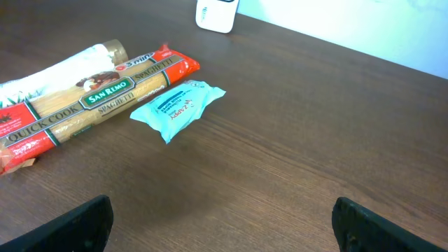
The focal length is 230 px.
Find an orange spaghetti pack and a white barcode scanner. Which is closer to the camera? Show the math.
Orange spaghetti pack: pixel (43, 121), depth ≈ 28.7 cm
White barcode scanner: pixel (208, 16), depth ≈ 53.0 cm
Depths: 28.7 < 53.0
Closer to the camera: orange spaghetti pack
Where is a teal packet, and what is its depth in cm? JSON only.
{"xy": [176, 108], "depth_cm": 32.6}
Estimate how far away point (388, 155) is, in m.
0.36
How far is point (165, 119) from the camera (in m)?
0.32
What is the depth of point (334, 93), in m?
0.46
